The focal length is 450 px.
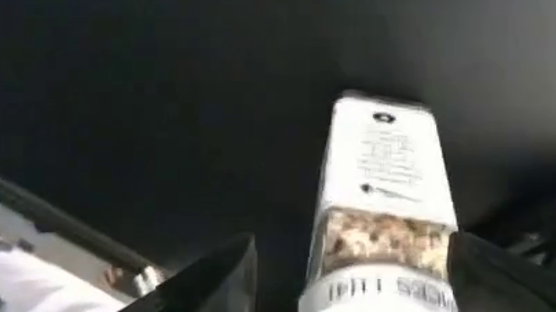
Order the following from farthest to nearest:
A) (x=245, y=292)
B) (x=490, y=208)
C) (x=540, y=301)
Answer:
(x=490, y=208) > (x=245, y=292) > (x=540, y=301)

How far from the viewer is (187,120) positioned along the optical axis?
0.216 m

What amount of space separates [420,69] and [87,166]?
0.174 metres

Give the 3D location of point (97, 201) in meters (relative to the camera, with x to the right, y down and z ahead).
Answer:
(-0.100, 0.026, 0.259)

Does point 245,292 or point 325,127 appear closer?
point 245,292

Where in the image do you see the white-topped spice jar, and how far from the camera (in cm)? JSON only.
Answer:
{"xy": [375, 246], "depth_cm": 12.9}

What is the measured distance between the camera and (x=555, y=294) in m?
0.069

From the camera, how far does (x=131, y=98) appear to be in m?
0.214

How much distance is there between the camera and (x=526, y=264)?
8.4 cm

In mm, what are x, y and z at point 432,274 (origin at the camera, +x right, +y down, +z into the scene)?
(43, 33, 122)

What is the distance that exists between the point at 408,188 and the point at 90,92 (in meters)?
0.151

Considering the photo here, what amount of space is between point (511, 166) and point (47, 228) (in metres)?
0.253

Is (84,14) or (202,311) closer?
(202,311)

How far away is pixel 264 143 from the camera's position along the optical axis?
0.217 m

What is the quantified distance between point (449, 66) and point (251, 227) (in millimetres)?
134

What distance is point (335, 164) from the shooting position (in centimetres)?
16.0

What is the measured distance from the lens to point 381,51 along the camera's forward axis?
0.590 feet

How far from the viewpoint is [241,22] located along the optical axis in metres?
0.183
